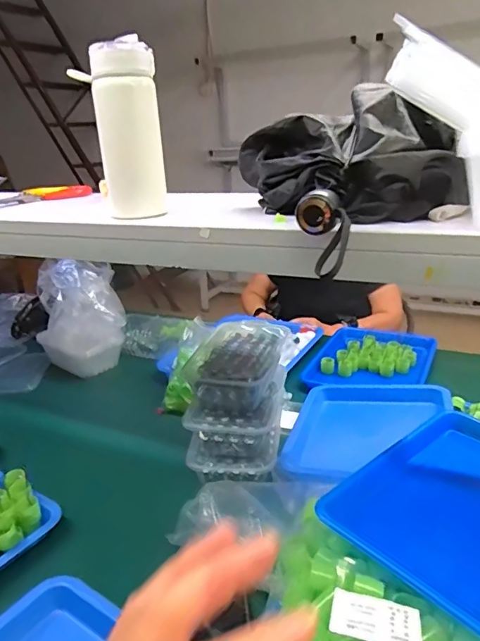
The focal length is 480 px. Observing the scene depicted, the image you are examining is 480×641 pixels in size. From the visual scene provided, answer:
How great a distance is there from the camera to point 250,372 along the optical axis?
74.5 cm

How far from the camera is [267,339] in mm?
848

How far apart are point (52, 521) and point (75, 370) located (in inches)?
21.00

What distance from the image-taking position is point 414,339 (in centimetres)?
116.8

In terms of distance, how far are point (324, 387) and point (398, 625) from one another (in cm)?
56.7

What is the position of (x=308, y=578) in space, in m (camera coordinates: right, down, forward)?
(0.073, 0.274, 0.513)

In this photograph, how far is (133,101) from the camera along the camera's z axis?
1.802 ft

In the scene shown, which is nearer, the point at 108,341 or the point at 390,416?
the point at 390,416

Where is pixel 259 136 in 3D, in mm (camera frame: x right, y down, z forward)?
(23, -222, 582)

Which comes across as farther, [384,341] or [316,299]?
[316,299]

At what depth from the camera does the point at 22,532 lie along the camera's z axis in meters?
0.661

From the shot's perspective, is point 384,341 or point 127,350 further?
point 127,350

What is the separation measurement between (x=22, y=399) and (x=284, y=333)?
23.63 inches

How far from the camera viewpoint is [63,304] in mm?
1164

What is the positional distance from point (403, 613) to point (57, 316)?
3.222 feet

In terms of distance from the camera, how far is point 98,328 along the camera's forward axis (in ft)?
3.889

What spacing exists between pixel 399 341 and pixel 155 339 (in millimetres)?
631

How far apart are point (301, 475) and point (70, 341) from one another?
0.755 metres

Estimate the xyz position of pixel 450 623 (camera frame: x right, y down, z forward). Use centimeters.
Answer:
(21.4, 30.7, 49.0)

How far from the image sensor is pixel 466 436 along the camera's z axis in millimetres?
734

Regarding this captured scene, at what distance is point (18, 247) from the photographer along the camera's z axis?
2.251 feet

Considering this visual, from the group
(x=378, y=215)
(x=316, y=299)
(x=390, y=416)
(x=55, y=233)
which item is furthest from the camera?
(x=316, y=299)

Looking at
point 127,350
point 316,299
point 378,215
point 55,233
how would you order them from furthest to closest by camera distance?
point 316,299, point 127,350, point 55,233, point 378,215
